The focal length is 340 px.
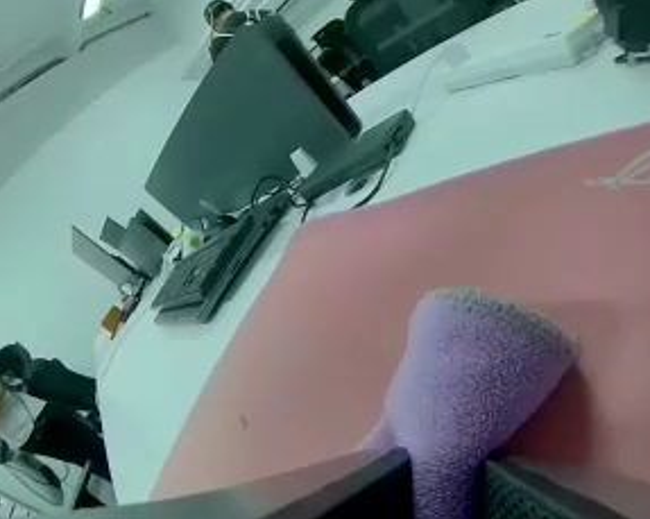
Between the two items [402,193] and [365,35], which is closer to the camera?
[402,193]

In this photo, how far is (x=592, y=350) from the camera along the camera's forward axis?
99 mm

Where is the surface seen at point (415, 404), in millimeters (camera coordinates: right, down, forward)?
(25, 43, 93)

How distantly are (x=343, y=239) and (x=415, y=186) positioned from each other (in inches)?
3.36

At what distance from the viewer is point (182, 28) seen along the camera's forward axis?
164.94 inches

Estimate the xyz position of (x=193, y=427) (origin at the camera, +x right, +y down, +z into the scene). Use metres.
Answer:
(-0.134, 0.156, 0.322)

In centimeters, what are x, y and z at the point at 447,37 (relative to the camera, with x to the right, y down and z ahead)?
(32.3, -68.4, 90.3)

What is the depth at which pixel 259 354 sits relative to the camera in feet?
1.017

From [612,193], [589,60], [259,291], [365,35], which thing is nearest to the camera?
[612,193]

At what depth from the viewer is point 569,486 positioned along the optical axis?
5.4 centimetres

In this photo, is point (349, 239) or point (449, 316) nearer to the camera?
point (449, 316)

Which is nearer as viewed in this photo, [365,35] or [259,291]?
[259,291]

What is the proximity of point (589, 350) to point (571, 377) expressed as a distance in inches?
0.52

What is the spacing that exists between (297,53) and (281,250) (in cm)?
29.1

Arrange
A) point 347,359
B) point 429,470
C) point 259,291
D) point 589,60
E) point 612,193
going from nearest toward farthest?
point 429,470 < point 612,193 < point 347,359 < point 589,60 < point 259,291

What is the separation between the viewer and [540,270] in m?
0.142

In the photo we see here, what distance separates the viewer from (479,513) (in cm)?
7.9

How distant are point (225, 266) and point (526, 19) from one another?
0.692 metres

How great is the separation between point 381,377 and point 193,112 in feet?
2.181

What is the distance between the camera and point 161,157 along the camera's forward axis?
0.879 m

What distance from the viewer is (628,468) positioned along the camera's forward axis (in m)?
0.066

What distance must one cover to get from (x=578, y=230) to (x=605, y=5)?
0.295 m

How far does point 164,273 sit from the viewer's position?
63.36 inches
